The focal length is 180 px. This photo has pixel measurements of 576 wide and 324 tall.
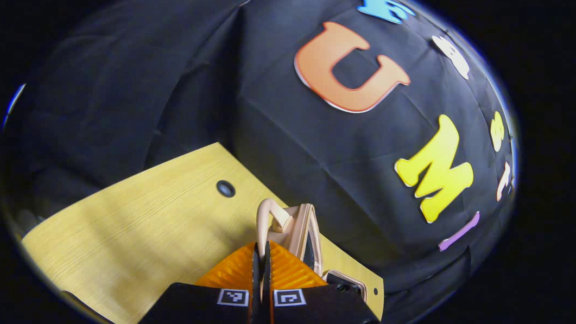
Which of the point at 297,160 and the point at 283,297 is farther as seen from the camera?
the point at 297,160

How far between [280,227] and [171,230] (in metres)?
0.178

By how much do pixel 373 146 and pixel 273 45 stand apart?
0.415 m

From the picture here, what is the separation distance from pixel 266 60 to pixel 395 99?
0.371 metres

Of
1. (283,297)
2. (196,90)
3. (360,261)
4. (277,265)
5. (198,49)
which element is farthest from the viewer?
(360,261)

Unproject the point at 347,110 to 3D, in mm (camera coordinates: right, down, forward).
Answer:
(158, -152, 412)

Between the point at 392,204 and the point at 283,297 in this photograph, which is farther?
the point at 392,204

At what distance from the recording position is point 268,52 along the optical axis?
0.382 metres

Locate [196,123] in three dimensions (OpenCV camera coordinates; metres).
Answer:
(-0.291, -0.147, 0.489)

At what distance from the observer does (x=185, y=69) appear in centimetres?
37.6

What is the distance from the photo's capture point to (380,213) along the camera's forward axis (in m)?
0.469

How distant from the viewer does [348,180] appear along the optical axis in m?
0.463

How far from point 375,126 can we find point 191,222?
49.0 cm

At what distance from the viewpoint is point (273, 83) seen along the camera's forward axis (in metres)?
0.416

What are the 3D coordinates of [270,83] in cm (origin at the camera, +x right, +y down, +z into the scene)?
(-4.0, -24.0, 41.6)

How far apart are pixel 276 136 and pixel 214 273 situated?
1.361 ft

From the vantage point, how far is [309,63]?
0.388 metres

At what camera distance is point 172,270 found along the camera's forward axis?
15.3 centimetres

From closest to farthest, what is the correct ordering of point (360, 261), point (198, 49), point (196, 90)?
point (198, 49)
point (196, 90)
point (360, 261)

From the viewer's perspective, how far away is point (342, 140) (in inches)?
17.17

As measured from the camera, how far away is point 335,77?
1.285 feet

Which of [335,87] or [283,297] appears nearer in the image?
[283,297]

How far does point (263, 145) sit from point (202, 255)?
13.83 inches
